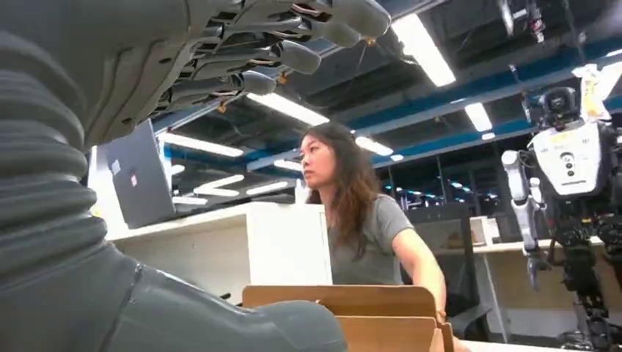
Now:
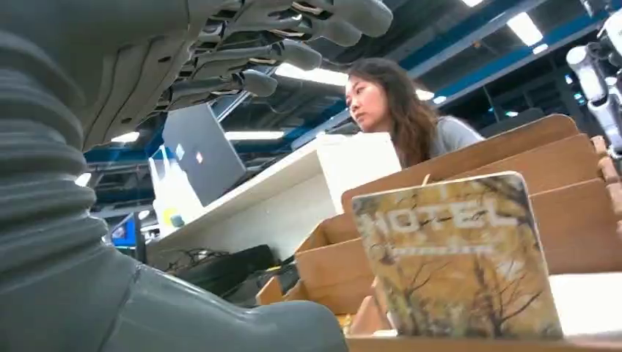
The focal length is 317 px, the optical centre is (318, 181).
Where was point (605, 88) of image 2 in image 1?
[526, 191]
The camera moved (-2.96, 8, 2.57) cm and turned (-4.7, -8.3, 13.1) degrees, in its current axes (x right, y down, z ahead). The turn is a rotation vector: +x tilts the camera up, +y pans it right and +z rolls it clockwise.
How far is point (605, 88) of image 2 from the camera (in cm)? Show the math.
In image 1: (526, 191)
Lens distortion: small
With the camera's turn undone = (526, 191) rotated by (4.7, 8.3, -13.1) degrees = (594, 106)
Shift in y = 106 − 88 = 18 px
Pixels from centre = 106 − 181 = -75 px
Depth = (focal length × move down − pixels from centre × move ahead) / shift = (317 × 8 − (-75) × 2.57) / 18 = (2536 − (-192.75)) / 18 = 2728.75 / 18 = 151.6 cm
